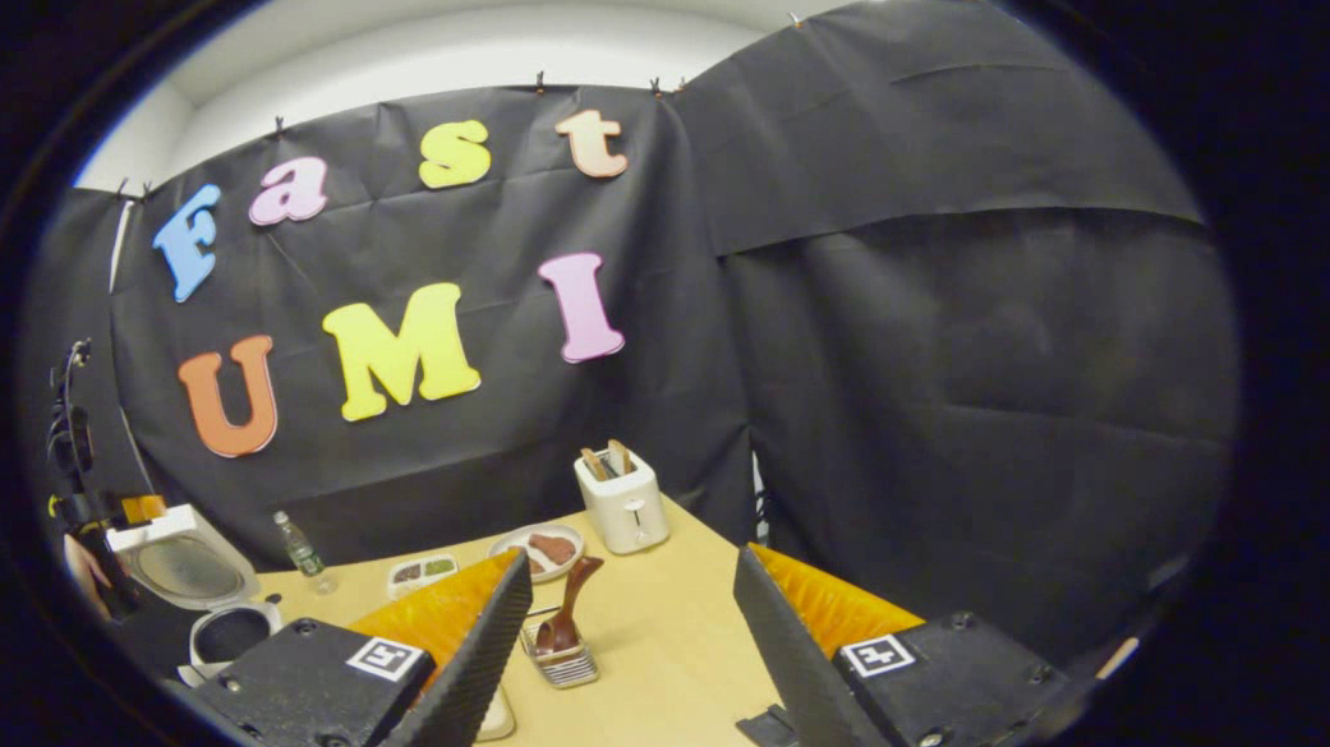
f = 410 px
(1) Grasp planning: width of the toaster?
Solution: Approx. 13.8 cm
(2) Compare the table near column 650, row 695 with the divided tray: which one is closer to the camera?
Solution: The table
